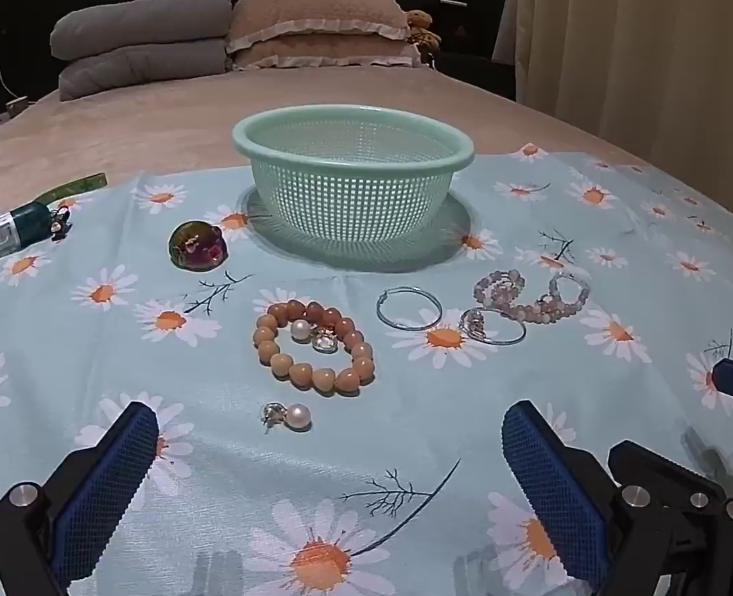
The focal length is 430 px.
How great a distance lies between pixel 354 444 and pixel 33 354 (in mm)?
205

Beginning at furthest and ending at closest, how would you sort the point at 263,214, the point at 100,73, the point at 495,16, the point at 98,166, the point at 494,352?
the point at 495,16 > the point at 100,73 > the point at 98,166 > the point at 263,214 > the point at 494,352

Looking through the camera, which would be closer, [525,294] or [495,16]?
[525,294]

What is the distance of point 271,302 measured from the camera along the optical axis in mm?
274

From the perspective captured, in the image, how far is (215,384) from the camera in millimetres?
213

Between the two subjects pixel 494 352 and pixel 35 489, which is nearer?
pixel 35 489

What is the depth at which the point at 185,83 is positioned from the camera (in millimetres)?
1026

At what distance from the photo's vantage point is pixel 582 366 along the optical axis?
0.242m

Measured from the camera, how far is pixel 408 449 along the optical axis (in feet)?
0.634

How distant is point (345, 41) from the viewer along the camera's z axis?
1.321m

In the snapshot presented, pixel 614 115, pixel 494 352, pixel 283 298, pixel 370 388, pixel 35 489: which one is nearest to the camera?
pixel 35 489

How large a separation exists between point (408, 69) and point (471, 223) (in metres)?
1.169

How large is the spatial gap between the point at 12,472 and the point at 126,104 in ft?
3.122

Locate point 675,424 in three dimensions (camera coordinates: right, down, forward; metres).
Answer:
(0.195, 0.080, 0.207)

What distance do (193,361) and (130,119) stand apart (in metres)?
0.696

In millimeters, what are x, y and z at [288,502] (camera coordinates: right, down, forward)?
(-32, 89, 168)

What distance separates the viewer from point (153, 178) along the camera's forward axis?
1.363 ft

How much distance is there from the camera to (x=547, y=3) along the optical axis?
4.272 feet

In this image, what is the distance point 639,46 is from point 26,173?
65.25 inches

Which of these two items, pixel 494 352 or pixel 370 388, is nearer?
pixel 370 388

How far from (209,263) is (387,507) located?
0.715 ft

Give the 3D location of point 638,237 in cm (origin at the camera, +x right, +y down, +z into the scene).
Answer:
(29.6, -6.2, 39.3)

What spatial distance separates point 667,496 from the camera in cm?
10.7
